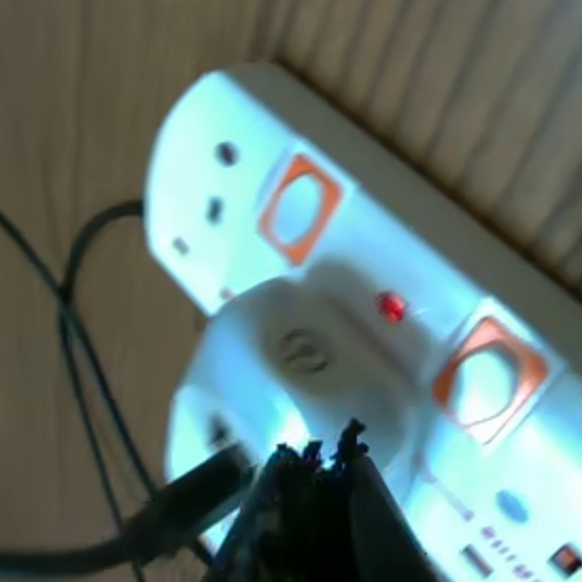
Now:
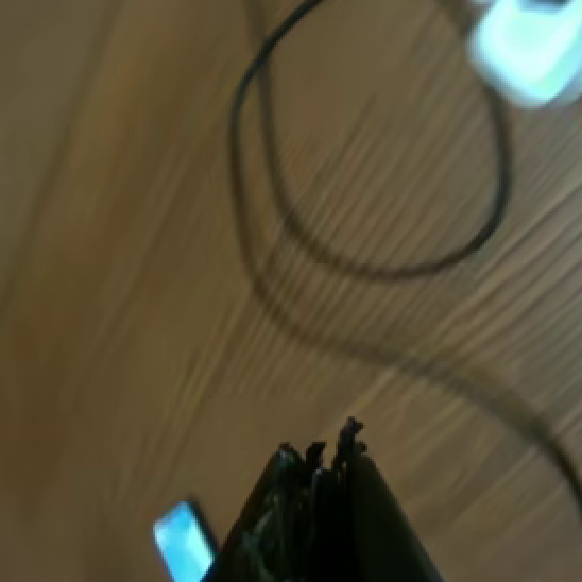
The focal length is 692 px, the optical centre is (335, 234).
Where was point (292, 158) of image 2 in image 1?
[130, 422]
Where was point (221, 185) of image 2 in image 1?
[84, 429]
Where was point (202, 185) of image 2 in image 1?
[68, 424]
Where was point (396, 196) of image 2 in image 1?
hidden
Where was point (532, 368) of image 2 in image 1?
out of view
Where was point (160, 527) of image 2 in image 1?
out of view
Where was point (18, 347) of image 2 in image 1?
out of view
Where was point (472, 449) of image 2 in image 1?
out of view
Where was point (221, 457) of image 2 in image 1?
out of view
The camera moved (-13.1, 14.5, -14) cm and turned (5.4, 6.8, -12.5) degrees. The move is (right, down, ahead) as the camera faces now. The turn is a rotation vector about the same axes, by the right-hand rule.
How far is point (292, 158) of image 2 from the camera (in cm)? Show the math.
Match in image 1: (130, 422)
Lens distortion: small
With the camera's turn undone = (130, 422) rotated by (-5.4, -6.8, 12.5) degrees = (-17, 442)
Shift in x = -17 - 292 = -309 px
Pixels from centre = -17 - 335 = -352 px
Depth = (focal length · move right - pixels from centre · move ahead) / shift = (692 · (-13.1) - (-352) · (-14)) / (-309) = (-9065.2 - 4928) / (-309) = -13993.2 / (-309) = 45.3 cm
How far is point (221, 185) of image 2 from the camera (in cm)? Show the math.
Match in image 1: (84, 429)
Lens distortion: small
With the camera's turn undone = (84, 429) rotated by (-5.4, -6.8, 12.5) degrees = (-70, 440)
Shift in x = -70 - 221 = -291 px
Pixels from centre = -70 - 335 = -405 px
Depth = (focal length · move right - pixels from centre · move ahead) / shift = (692 · (-13.1) - (-405) · (-14)) / (-291) = (-9065.2 - 5670) / (-291) = -14735.2 / (-291) = 50.6 cm
